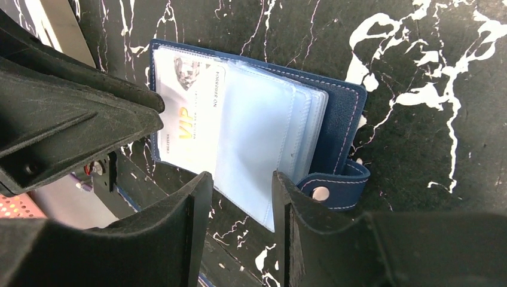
**Question:** right shift needed to reach the card holder at pixel (x=332, y=149)?
(A) Yes (B) No
**Answer:** A

**Question:** What distance along the pointing axis separates the jaws from the card holder at pixel (x=332, y=149) (millimetres)?
**Answer:** 9 mm

